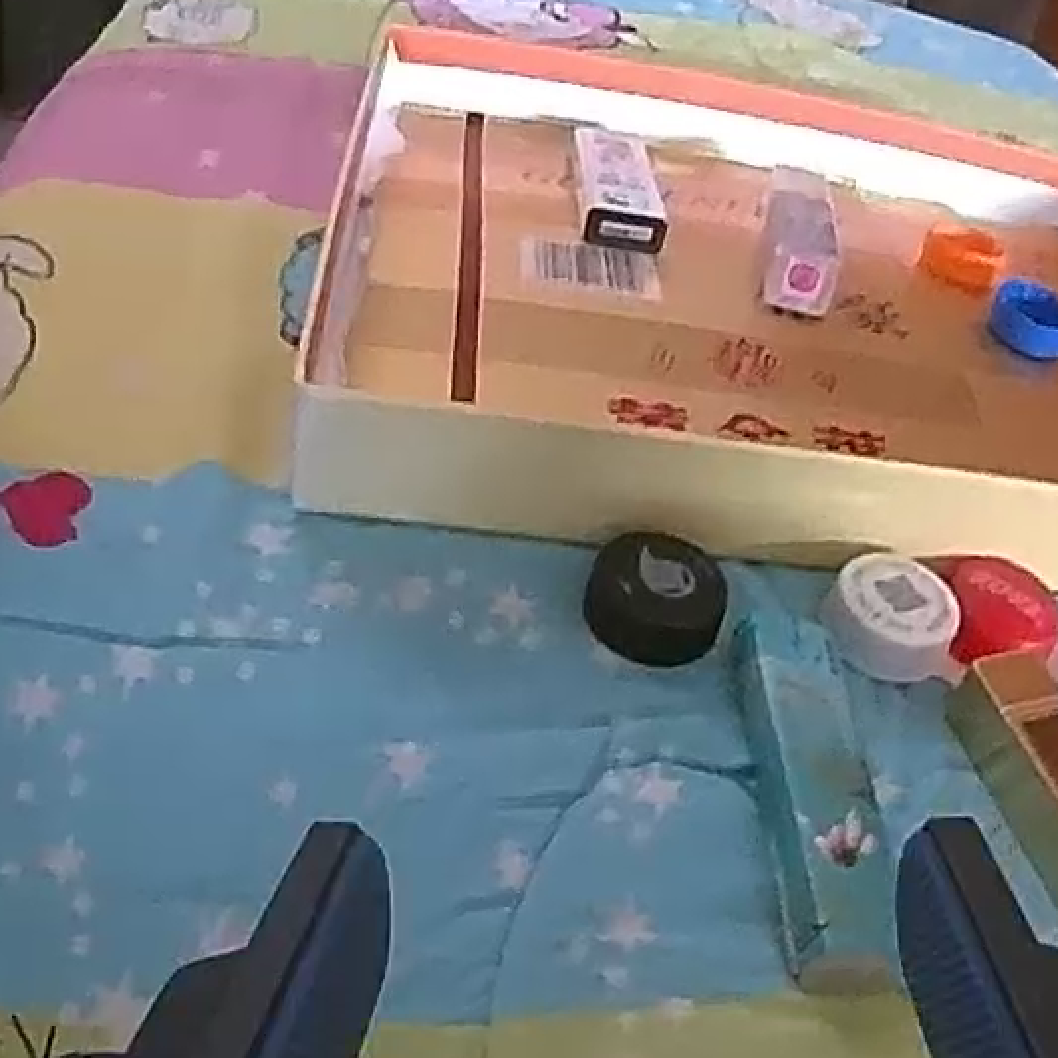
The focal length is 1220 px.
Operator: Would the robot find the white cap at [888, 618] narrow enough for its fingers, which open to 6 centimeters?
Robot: Yep.
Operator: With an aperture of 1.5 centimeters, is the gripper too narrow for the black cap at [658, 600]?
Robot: Yep.
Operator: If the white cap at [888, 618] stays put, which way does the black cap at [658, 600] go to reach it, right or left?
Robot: right
